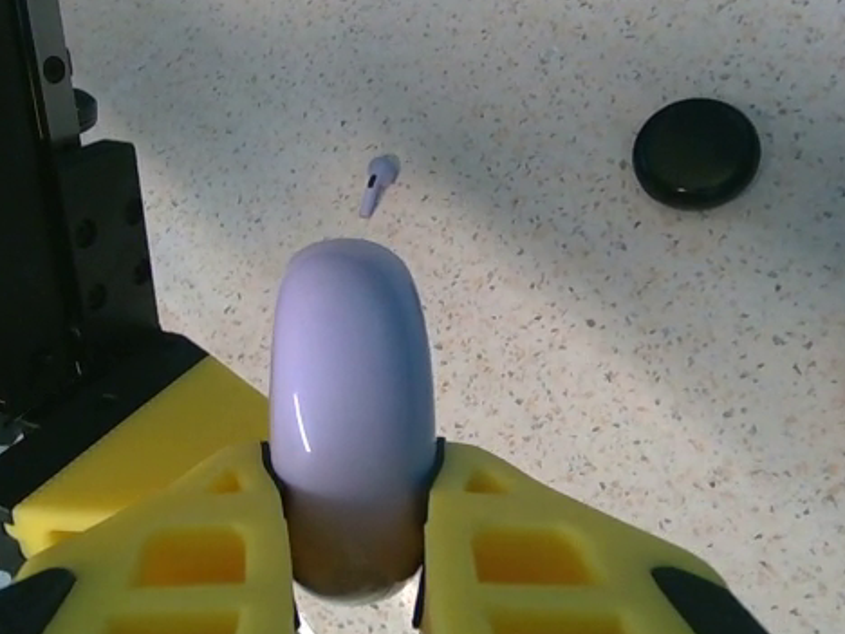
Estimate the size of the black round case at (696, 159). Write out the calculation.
True size ~ 4.9 cm
Endpoints: (696, 98), (696, 210)
Size in the image = 210 - 98 = 112 px
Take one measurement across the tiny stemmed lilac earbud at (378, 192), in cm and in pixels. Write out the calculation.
True size ~ 3.3 cm
Endpoints: (373, 214), (387, 154)
Size in the image = sqrt((387 - 373)**2 + (214 - 154)**2) = 62 px
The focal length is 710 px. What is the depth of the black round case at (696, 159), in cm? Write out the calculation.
Distance from the camera = focal length * true size / size in the image = 710 * 4.9 / 112 = 31.1 cm
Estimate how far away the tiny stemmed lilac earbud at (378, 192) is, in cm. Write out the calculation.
Distance from the camera = focal length * true size / size in the image = 710 * 3.3 / 62 = 37.8 cm
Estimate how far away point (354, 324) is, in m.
0.08
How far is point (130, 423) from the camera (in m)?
0.14
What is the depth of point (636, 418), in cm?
28.7
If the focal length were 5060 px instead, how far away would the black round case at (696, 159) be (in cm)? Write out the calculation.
Distance from the camera = focal length * true size / size in the image = 5060 * 4.9 / 112 = 221.4 cm
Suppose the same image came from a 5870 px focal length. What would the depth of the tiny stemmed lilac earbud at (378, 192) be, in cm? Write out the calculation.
Distance from the camera = focal length * true size / size in the image = 5870 * 3.3 / 62 = 312.4 cm
